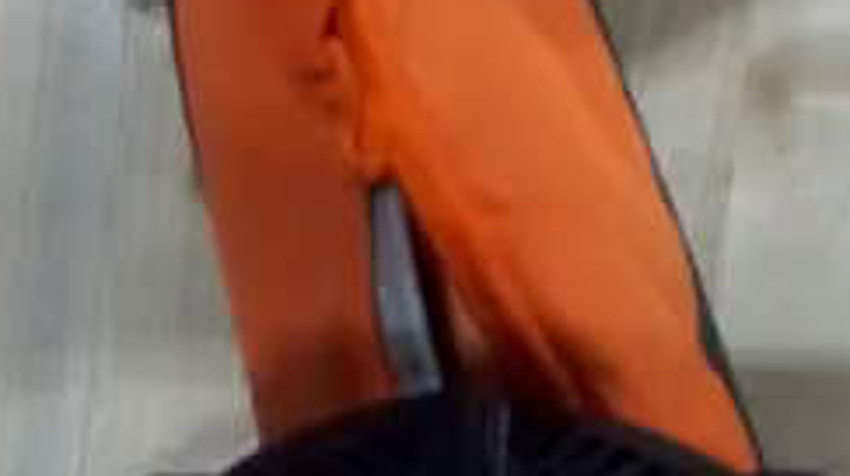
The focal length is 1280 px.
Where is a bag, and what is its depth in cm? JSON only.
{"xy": [383, 85], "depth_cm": 20.4}
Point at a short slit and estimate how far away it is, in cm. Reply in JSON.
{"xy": [383, 274], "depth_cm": 19.7}
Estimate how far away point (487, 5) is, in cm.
21.0
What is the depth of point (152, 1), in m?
0.293
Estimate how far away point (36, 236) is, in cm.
29.7
